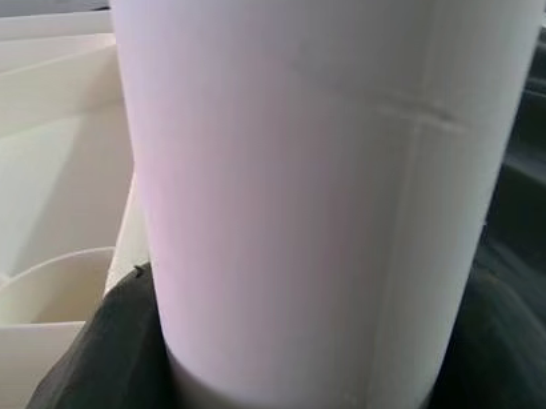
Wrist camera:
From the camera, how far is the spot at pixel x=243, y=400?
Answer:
2 inches.
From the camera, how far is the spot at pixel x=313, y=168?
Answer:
2 inches.
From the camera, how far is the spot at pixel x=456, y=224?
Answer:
2 inches.
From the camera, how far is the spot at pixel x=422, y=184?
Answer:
2 inches.
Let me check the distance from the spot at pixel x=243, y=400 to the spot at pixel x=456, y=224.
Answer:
1 inch.
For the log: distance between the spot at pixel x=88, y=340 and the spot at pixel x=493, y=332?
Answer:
2 inches.
